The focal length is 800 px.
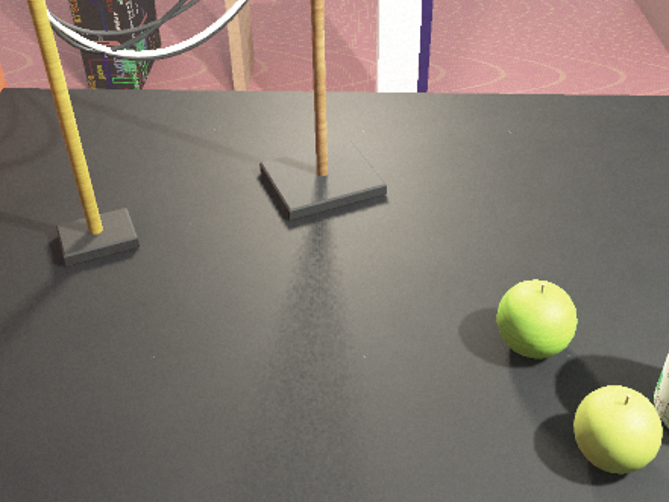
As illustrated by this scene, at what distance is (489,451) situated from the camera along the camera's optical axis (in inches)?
24.87

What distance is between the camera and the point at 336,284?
0.777 m

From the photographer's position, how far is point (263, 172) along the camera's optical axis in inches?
35.57

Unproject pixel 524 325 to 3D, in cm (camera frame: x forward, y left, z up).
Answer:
(66.4, -15.9, -6.2)

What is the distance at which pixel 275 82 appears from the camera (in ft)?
9.274

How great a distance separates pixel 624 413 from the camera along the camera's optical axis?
1.910 feet

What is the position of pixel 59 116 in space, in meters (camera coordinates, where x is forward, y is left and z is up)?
(0.725, 0.244, 0.121)

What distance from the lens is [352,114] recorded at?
100.9 centimetres

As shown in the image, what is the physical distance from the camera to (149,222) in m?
0.853

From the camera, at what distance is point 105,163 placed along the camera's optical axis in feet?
3.067

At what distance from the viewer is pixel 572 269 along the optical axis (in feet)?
2.579

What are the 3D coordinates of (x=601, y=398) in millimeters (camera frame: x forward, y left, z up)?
(597, -202, -111)
